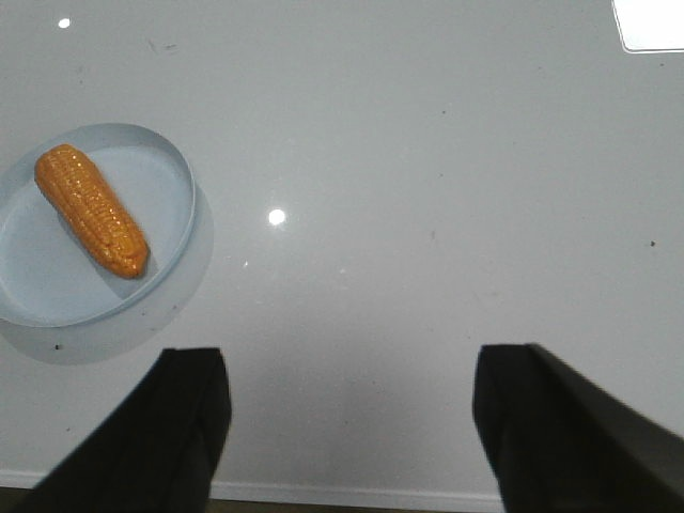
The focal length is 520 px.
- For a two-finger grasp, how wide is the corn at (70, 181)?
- 4.0 cm or so.
